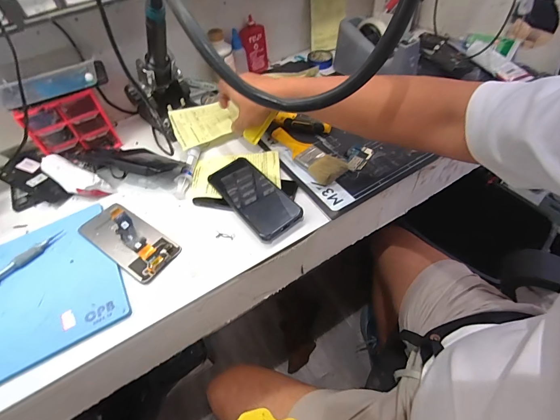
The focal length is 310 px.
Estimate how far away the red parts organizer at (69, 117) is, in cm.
58.1
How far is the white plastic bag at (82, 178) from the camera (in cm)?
55.3
